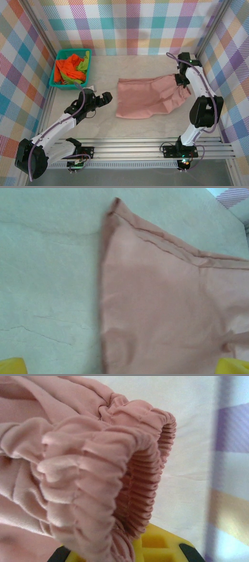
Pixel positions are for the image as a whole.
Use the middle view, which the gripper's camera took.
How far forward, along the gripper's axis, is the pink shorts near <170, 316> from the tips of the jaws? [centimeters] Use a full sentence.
The forward offset of the pink shorts near <170, 316> from the gripper's fingertips along the gripper's pointing direction is 21.8cm.
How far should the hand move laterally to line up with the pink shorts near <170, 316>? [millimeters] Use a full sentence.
Centering the tool tip on the pink shorts near <170, 316> calls for a sideways translation of 90mm to the right.
